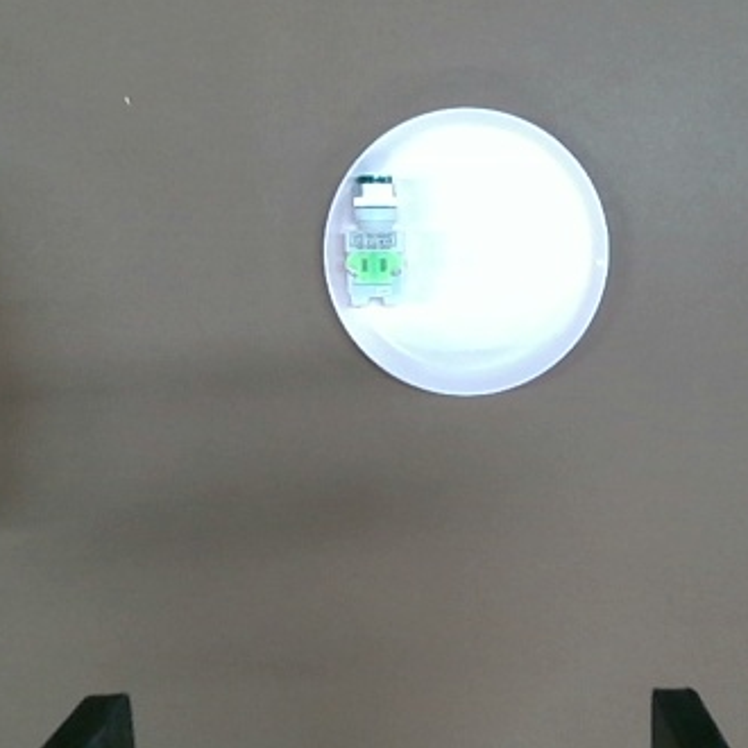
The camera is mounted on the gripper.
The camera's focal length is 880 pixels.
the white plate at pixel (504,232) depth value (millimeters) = 578
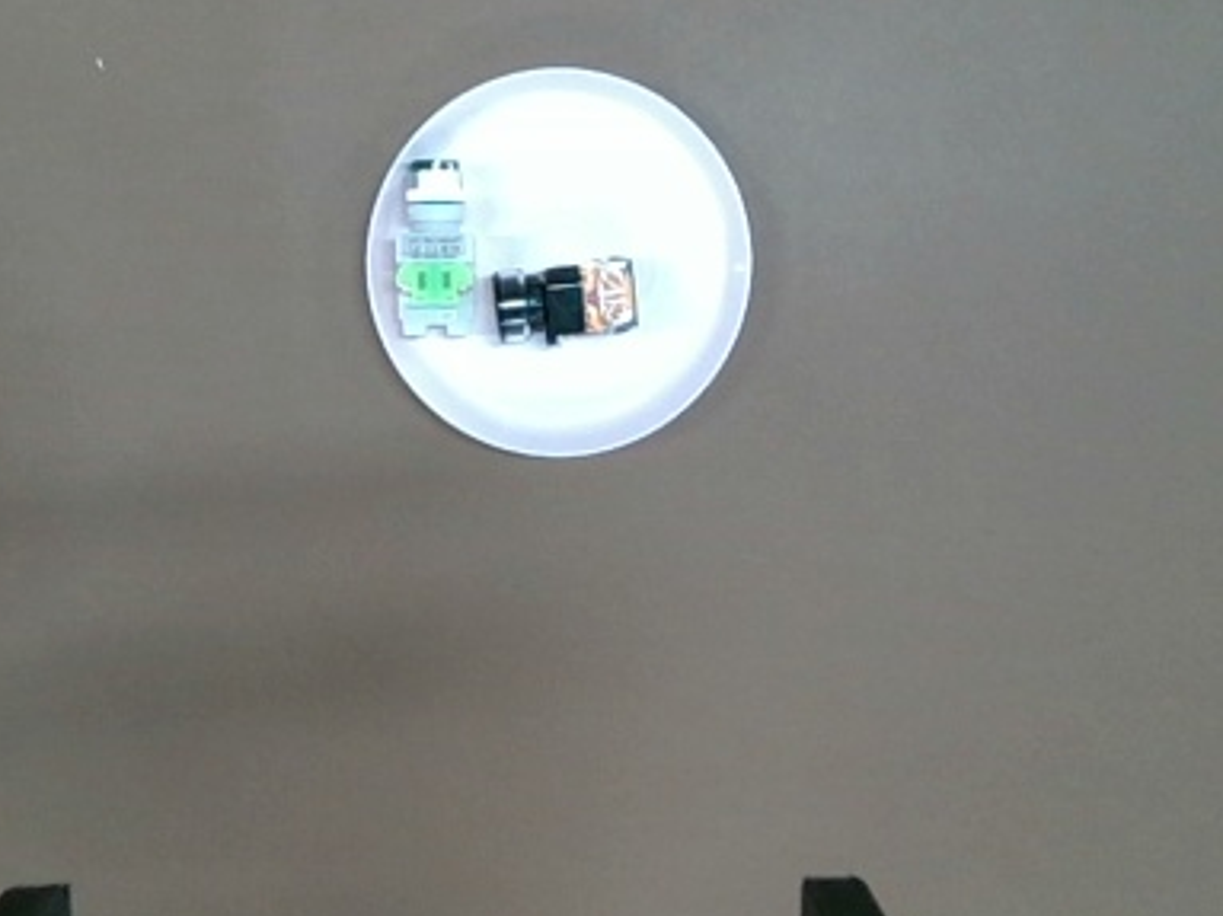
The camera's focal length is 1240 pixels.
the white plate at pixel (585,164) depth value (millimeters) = 598
